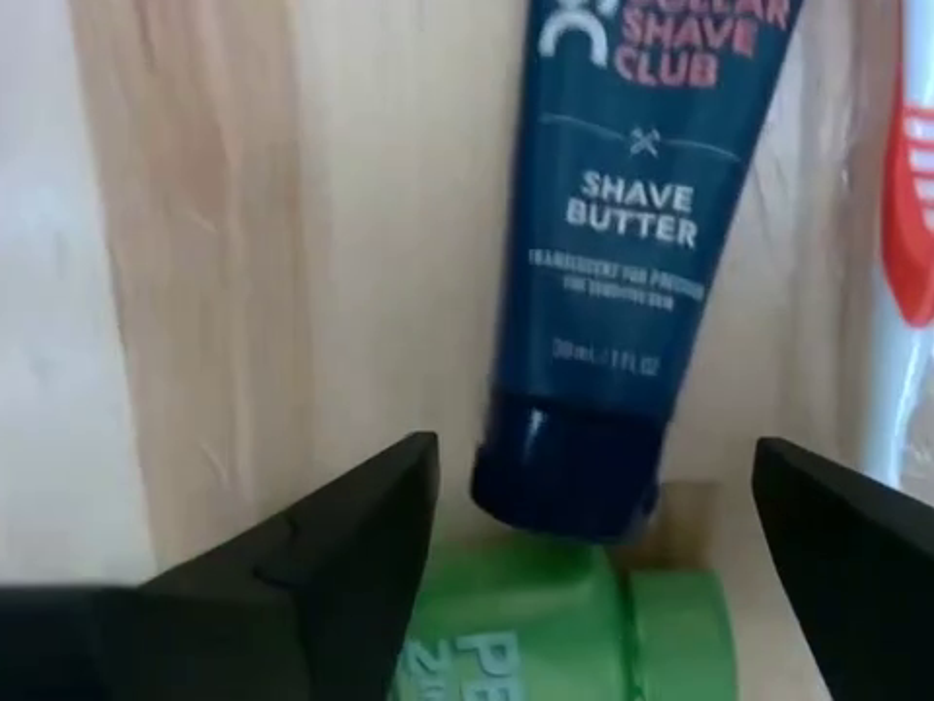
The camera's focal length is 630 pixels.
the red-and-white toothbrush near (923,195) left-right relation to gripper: Right
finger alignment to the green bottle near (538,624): Left 1.1cm, down 2.0cm
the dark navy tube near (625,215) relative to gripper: Right 0.2cm, up 4.2cm, back 0.3cm
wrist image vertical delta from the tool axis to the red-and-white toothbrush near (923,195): Up 4.5cm
